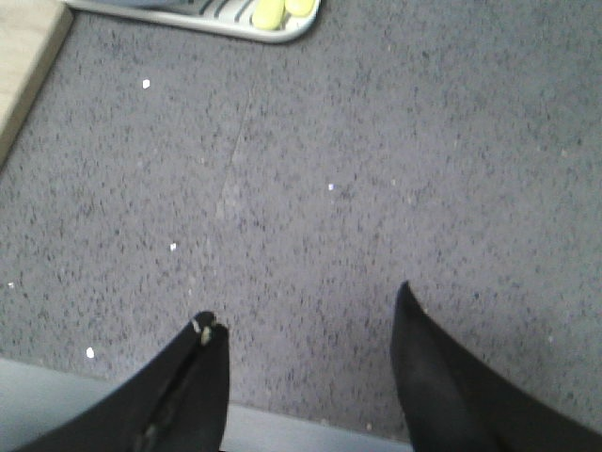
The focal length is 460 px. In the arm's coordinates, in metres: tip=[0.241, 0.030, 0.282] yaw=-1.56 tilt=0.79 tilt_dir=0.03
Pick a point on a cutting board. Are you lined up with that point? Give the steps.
Cutting board: pixel (34, 25)
Spot straight below the gripper: (317, 391)
Error right in the image ≈ -0.205 m
Error up in the image ≈ 0.261 m
Image right, in the arm's axes = (cos(yaw), sin(yaw)) = (cos(-1.56), sin(-1.56)) = (0.011, -1.000)
Image up, in the arm's axes = (-sin(yaw), cos(yaw)) = (1.000, 0.011)
Move = error right × image right + error up × image up = -0.205 × (0.011, -1.000) + 0.261 × (1.000, 0.011) = (0.259, 0.208) m
Target = tip + move = (0.241, 0.030) + (0.259, 0.208) = (0.500, 0.238) m
Length of the move = √(0.259² + 0.208²) = 0.332 m
Lined up (within 0.02 m)? 0.332 ≥ 0.02, so no
